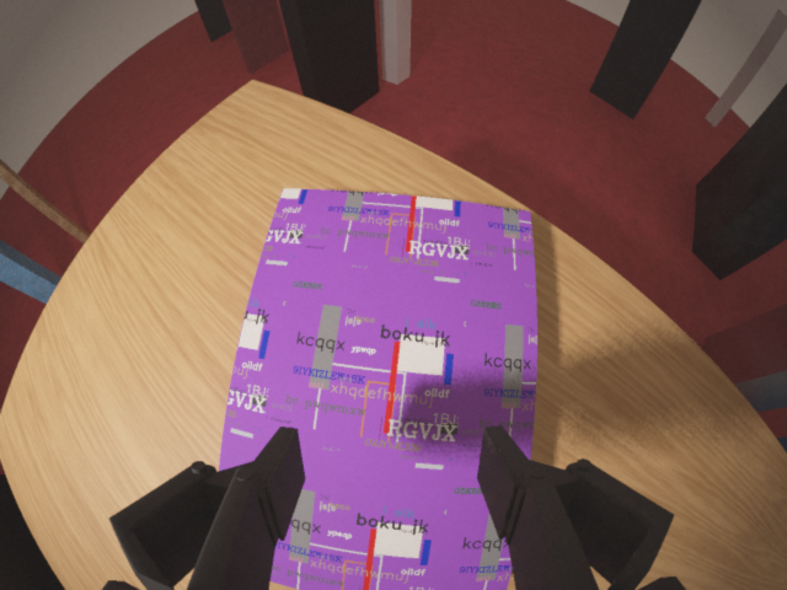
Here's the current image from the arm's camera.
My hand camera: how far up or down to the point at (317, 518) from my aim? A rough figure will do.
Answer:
Down 6 cm.
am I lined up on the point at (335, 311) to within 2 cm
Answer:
No.
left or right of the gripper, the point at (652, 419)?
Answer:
Right.
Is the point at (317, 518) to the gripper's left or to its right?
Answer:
Left.
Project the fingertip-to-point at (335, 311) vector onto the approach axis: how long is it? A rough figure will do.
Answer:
7 cm.
